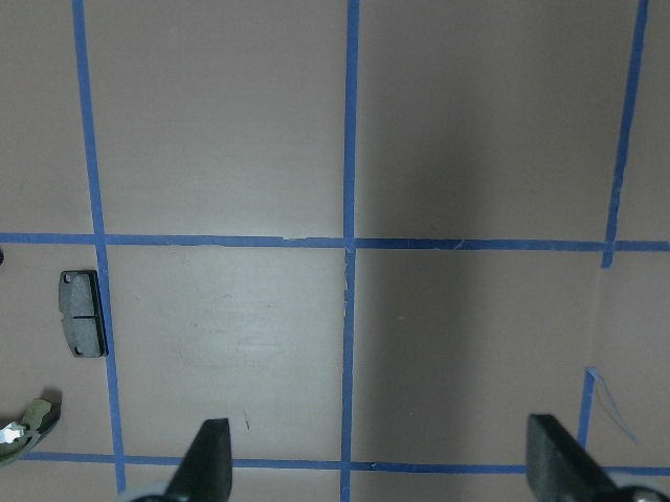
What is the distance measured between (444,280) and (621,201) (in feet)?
0.575

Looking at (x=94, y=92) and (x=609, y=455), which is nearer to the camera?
(x=94, y=92)

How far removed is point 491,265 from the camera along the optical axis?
0.459 meters

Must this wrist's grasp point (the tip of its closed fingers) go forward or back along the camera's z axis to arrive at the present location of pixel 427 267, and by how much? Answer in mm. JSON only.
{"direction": "forward", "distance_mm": 301}

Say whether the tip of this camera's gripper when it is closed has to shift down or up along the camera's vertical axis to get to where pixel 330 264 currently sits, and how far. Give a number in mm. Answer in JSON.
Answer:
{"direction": "up", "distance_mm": 47}

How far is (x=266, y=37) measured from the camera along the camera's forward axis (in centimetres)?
42.1

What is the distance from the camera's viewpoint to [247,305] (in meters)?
0.474

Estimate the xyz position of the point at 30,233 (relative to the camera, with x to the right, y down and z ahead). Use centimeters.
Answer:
(-29.4, -1.8, 46.4)

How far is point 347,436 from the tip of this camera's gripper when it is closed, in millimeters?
366

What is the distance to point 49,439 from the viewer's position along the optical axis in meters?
0.512

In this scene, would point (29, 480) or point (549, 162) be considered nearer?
point (549, 162)

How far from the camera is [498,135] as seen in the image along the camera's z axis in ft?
1.423

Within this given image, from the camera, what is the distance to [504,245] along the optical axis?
0.454 m

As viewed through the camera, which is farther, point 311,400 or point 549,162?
point 311,400

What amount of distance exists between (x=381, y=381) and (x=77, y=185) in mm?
347

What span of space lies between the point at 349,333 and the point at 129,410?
24.3 centimetres

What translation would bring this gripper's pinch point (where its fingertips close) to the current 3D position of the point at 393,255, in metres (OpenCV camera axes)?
(0.040, -0.055, 0.299)

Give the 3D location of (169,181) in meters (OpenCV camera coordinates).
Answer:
(-0.156, -0.066, 0.450)

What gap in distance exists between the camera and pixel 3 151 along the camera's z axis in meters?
0.448

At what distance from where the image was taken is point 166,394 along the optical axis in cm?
49.7

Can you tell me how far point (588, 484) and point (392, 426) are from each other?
0.407 meters

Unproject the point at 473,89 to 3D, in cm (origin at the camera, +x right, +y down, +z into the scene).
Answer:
(11.9, -14.4, 42.6)

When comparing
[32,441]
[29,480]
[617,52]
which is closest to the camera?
[617,52]

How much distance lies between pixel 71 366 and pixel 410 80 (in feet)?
1.421

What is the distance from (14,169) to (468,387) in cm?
48.3

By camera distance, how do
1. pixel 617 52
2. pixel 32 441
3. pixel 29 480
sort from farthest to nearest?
pixel 29 480
pixel 32 441
pixel 617 52

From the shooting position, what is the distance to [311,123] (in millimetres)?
436
